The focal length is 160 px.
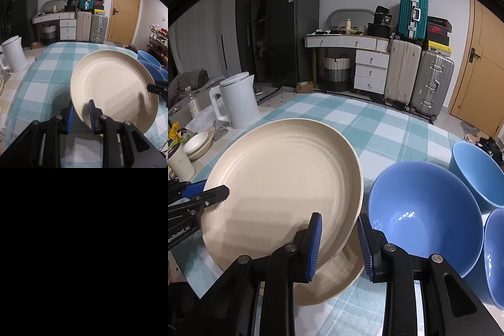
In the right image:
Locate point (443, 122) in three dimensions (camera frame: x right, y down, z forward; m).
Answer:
(1.397, -0.623, 1.663)

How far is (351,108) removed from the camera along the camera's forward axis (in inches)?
21.35

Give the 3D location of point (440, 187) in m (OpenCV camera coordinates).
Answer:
(0.175, 0.031, 0.223)

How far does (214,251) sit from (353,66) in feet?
7.547

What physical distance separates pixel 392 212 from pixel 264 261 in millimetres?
211

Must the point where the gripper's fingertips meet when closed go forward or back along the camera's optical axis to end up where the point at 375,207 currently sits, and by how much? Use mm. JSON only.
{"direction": "forward", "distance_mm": 57}

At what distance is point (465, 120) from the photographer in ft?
6.013

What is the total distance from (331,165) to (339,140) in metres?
0.032

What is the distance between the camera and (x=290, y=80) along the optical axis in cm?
210.1

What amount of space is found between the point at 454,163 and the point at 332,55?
2389 millimetres

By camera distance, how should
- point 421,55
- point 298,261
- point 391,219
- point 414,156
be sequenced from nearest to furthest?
1. point 298,261
2. point 391,219
3. point 414,156
4. point 421,55

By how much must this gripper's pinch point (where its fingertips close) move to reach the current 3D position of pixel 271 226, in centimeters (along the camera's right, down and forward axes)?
(-7.8, 2.2, 3.5)

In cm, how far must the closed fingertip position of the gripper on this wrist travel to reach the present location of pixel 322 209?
4.6

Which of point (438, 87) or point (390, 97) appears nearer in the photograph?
point (438, 87)

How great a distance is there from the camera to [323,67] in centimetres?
196.1

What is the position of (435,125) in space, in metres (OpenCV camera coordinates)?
(1.181, -0.530, 1.568)

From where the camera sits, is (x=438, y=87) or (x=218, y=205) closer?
(x=218, y=205)

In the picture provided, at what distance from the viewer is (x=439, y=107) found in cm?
149.6

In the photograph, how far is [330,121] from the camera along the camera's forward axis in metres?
0.476

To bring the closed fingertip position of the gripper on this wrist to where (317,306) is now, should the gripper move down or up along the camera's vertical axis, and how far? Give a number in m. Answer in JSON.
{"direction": "down", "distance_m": 0.147}

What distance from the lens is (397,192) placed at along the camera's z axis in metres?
0.230

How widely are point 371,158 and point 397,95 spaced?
1.701 meters

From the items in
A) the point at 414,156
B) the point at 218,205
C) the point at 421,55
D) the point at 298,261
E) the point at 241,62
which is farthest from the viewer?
the point at 241,62

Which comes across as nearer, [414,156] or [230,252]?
[230,252]

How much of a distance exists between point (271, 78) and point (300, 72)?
0.702 meters

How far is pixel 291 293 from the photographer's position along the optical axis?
0.048 metres

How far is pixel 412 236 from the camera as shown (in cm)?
22.2
